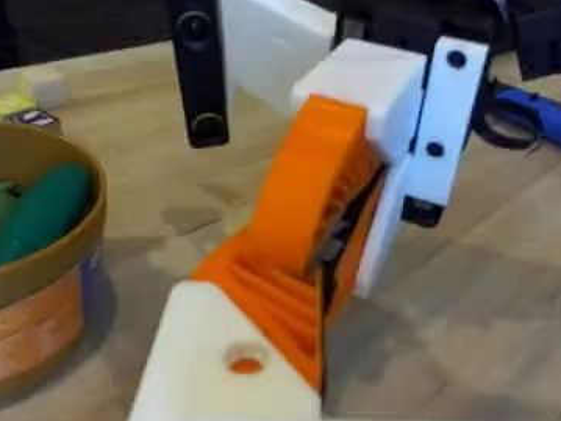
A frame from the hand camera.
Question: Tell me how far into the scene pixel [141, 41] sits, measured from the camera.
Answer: 267.9 centimetres

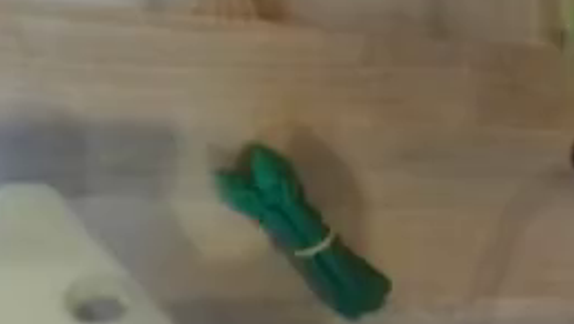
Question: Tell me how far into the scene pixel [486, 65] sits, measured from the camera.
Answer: 42.9 centimetres

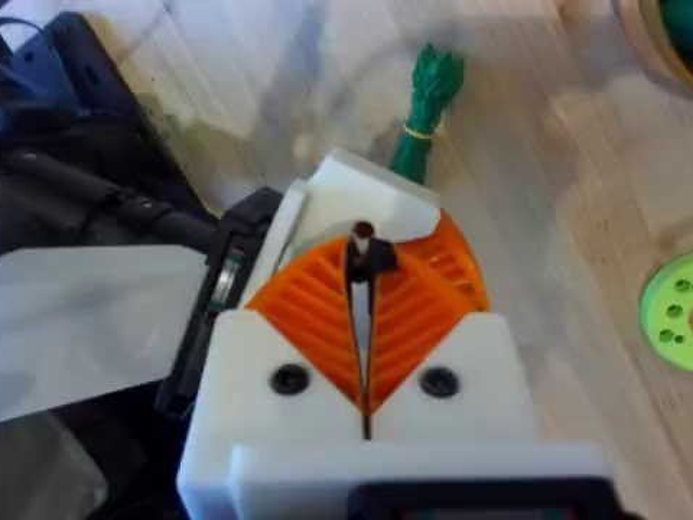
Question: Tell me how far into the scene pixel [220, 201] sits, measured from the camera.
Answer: 41.9 centimetres

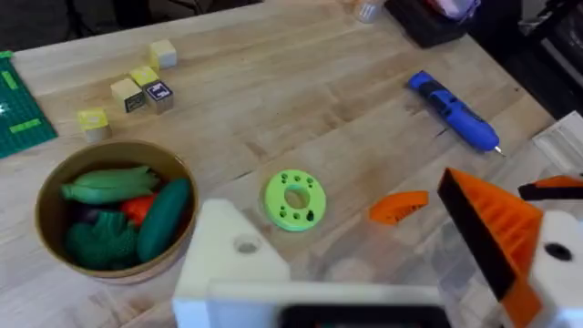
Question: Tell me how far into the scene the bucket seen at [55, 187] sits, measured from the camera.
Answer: 31.0 centimetres

